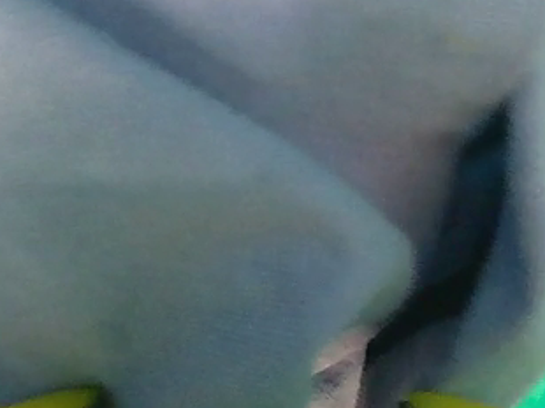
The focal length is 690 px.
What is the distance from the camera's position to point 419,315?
9.8cm

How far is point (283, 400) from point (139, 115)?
38 mm

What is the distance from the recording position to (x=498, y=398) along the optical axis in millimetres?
93

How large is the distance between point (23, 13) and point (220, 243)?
0.03 m

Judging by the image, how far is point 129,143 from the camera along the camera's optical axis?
2.97 inches

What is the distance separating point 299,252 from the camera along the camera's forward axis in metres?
0.08

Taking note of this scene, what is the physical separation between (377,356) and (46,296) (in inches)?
1.87

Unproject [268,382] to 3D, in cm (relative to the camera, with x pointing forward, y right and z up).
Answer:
(8.3, -0.1, -2.1)

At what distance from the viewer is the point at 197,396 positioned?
0.279 feet

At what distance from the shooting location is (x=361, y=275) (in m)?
0.08

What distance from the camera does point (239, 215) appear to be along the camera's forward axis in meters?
0.08

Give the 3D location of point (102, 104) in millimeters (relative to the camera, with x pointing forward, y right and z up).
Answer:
(74, -19, 11)

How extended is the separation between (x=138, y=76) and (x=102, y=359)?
3.6 cm

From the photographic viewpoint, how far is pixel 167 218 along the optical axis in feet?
0.26

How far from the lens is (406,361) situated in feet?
0.32

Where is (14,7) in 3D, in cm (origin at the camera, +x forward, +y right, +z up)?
(7.1, -2.8, 2.1)
